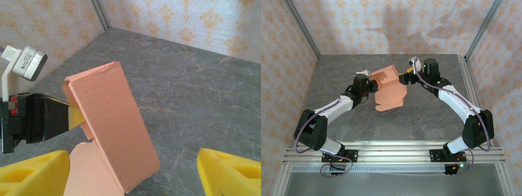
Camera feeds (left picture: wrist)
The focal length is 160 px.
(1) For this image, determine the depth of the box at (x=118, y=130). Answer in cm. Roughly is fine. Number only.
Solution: 13
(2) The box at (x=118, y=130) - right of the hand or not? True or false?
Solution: False
